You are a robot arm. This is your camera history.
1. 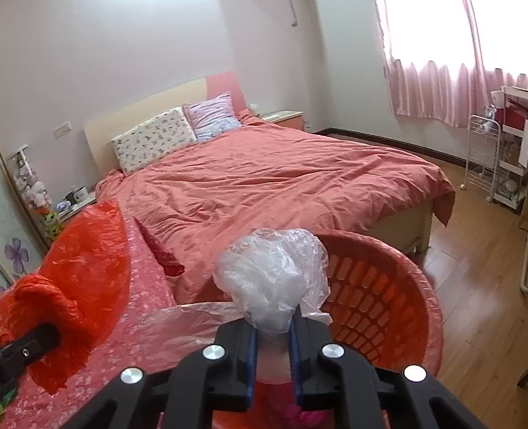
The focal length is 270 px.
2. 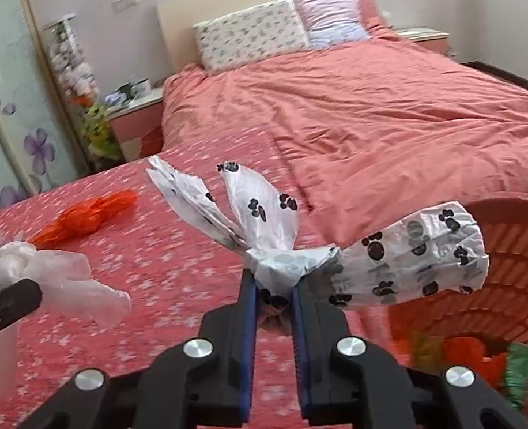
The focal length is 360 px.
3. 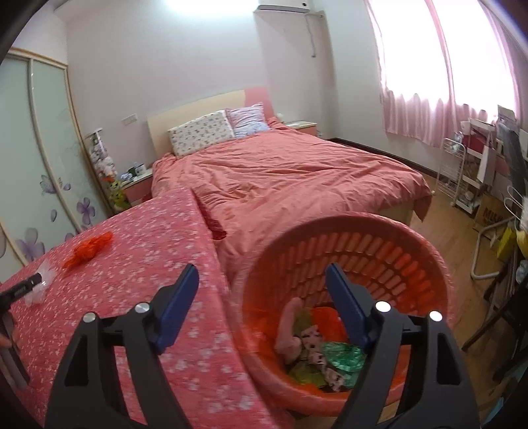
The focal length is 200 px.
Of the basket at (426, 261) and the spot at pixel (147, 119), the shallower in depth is the basket at (426, 261).
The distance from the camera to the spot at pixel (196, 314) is 0.2 metres.
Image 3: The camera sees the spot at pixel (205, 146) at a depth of 2.0 metres.
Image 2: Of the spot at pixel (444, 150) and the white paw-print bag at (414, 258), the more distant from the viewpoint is the spot at pixel (444, 150).
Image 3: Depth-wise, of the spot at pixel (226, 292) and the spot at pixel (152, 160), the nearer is the spot at pixel (226, 292).
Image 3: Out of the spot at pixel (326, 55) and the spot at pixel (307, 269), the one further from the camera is the spot at pixel (326, 55).
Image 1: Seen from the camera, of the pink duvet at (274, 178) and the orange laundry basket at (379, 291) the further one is the pink duvet.
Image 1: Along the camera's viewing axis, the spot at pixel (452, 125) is 1.7 metres out.
